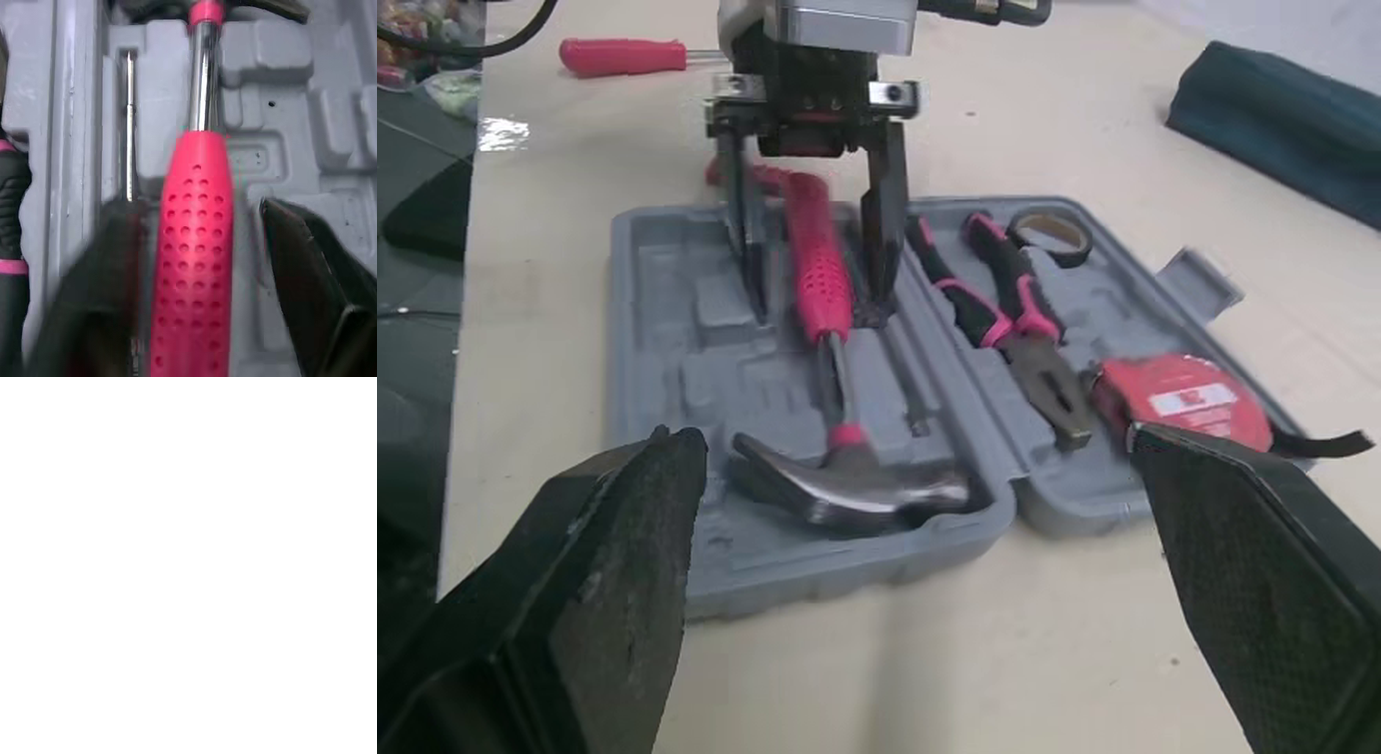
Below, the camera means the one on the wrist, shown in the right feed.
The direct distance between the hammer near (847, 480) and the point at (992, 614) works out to 6.0 cm.
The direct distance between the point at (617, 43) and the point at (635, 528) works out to 47.0 cm.
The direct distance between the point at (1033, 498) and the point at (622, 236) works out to 20.0 cm.
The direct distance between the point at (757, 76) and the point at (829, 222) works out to 6.9 cm.
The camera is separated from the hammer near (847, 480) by 19.3 cm.
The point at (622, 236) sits 26.6 cm from the camera.
